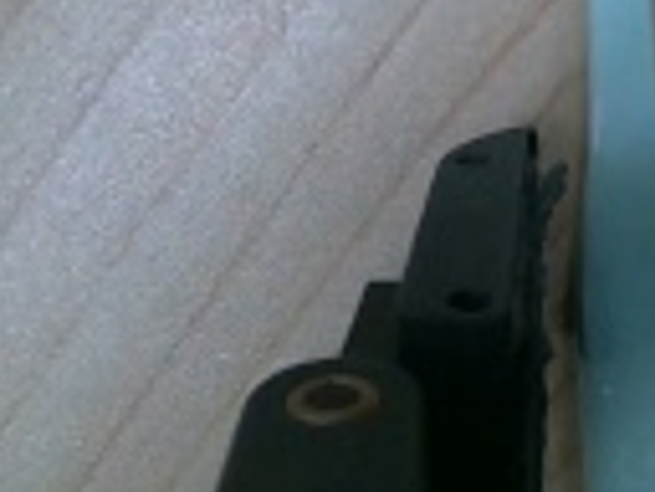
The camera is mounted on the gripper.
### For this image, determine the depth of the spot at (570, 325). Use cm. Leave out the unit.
10.9

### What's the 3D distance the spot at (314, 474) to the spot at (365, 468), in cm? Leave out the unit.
0.3

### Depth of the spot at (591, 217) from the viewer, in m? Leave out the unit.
0.105

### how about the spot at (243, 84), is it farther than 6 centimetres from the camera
yes

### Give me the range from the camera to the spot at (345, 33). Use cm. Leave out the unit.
10.9

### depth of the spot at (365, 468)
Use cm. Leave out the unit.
6.5

